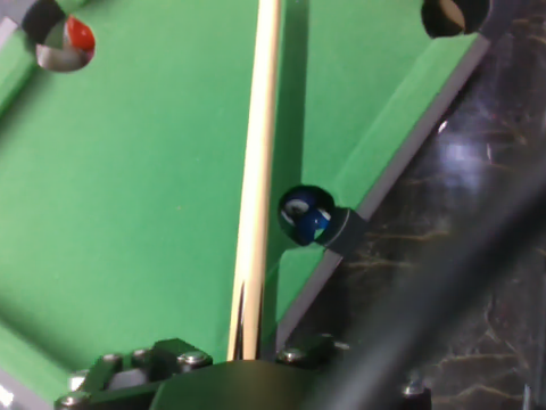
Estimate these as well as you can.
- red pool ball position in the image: x=80, y=37
